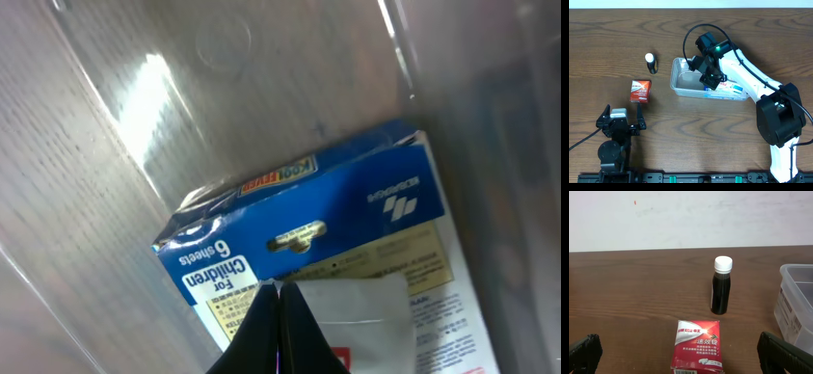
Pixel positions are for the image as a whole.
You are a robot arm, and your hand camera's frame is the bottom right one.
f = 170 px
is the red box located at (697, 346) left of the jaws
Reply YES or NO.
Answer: NO.
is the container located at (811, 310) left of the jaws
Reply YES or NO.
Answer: NO.
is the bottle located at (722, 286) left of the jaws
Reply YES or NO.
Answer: NO.
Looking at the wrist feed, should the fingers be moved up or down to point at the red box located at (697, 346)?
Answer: down
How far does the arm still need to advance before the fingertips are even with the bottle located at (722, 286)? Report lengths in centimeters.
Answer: 19.2
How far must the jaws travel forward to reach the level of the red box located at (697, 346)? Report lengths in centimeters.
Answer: 8.0
